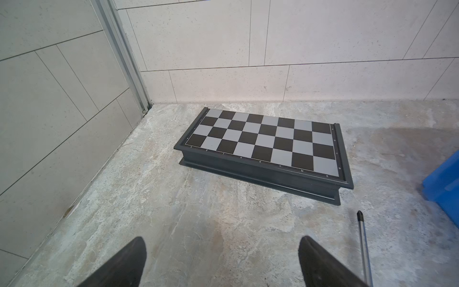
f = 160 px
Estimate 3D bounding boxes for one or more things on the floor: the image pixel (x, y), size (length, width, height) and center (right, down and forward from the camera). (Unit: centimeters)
- folded chessboard box: [306, 158]; [23.9, 11.1, 3.9]; [4.6, 0.6, 26.9] cm

